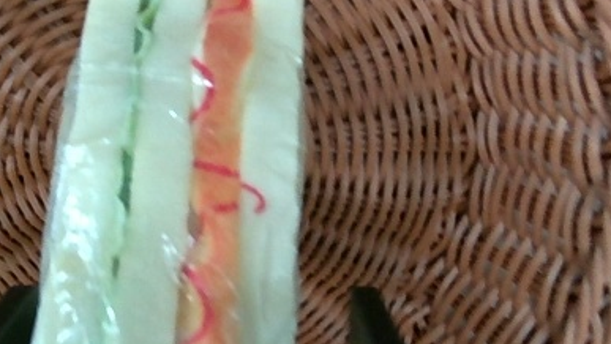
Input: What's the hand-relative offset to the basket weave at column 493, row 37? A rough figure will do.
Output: right by 9 cm, up by 7 cm and forward by 3 cm
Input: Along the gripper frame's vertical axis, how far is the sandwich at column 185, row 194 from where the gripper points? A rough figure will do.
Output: up by 4 cm
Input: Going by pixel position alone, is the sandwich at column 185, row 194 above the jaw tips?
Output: yes
